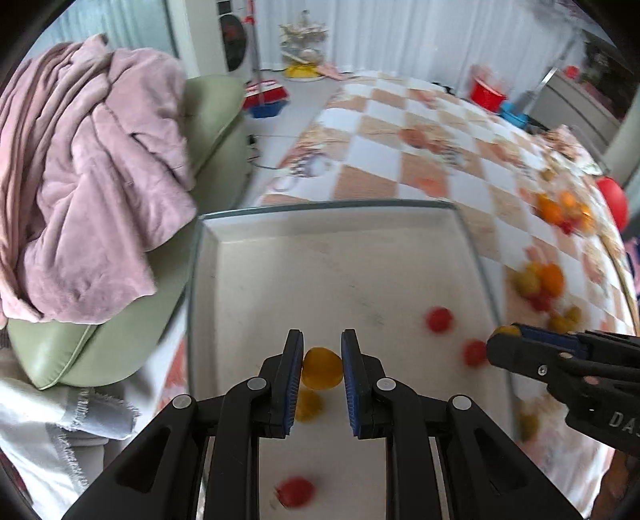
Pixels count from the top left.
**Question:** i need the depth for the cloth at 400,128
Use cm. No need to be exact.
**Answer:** About 30 cm.

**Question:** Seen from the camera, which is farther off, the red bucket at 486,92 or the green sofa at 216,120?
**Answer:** The more distant is the red bucket.

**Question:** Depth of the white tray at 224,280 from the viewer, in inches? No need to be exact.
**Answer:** It's 7 in away.

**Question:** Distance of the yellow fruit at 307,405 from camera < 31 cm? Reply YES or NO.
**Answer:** YES

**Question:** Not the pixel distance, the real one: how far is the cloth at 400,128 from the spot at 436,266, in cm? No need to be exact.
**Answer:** Just about 23 cm.

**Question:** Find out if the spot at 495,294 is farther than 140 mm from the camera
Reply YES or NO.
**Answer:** YES

